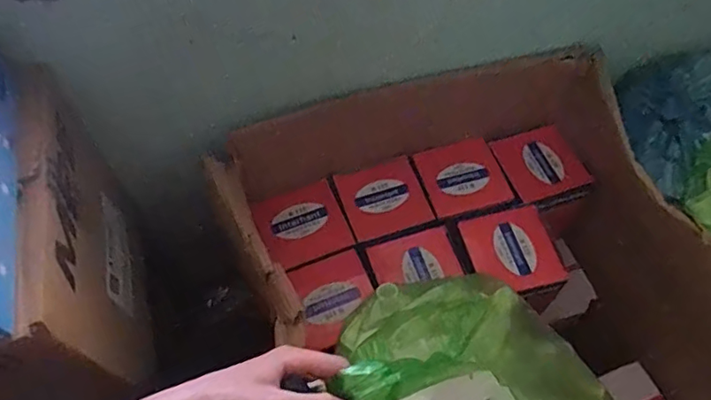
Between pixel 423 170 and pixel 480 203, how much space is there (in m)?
0.097

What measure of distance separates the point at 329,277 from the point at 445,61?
323 mm

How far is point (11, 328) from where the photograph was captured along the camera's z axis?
40.5 cm

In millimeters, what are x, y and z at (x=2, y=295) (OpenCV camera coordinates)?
(-260, 70, 405)

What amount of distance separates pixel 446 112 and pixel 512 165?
14.2 cm

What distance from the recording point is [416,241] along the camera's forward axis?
0.776 metres

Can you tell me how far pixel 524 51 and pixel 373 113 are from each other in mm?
215

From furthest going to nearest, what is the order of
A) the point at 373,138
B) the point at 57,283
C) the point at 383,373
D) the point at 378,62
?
the point at 373,138
the point at 378,62
the point at 57,283
the point at 383,373

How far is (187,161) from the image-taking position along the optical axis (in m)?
0.682

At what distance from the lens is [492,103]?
0.790m

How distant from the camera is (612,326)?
2.812 feet

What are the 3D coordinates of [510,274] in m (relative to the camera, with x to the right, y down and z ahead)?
(0.208, 0.100, 0.739)

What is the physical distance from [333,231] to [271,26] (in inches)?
11.88

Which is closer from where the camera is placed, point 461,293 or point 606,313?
point 461,293

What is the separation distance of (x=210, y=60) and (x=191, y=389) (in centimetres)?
38.2

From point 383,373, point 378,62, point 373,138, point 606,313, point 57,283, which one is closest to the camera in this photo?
point 383,373

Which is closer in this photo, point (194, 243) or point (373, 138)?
point (194, 243)

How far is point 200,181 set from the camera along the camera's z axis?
695 millimetres

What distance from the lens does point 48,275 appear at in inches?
18.13

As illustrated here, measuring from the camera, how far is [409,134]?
2.633 feet

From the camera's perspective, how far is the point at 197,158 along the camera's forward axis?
2.246 ft

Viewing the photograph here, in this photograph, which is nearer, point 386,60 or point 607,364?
point 386,60

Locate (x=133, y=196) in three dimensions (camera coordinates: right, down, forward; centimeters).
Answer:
(-27.2, -0.5, 67.5)
